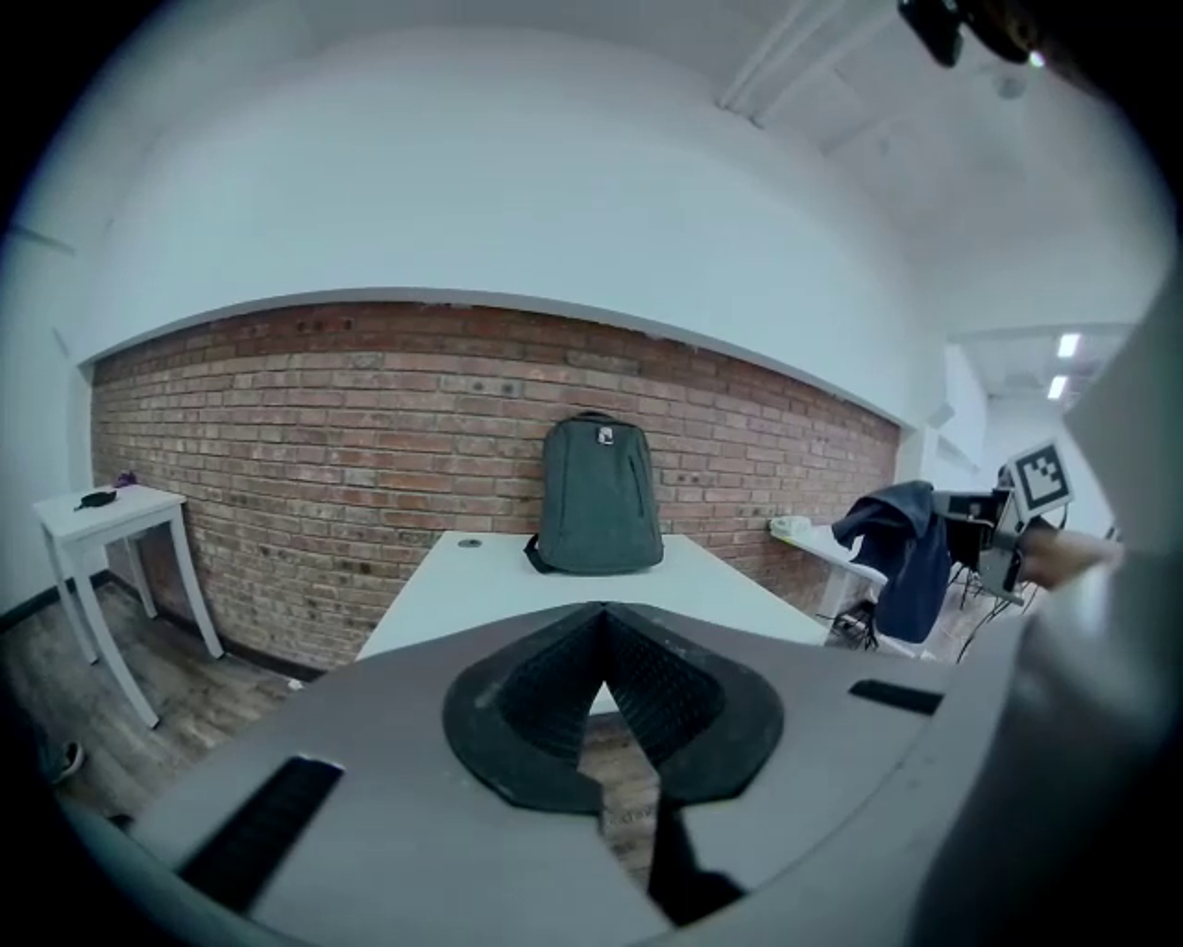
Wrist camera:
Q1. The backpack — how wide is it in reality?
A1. Approximately 26 centimetres.

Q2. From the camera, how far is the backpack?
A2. Approximately 62 centimetres.

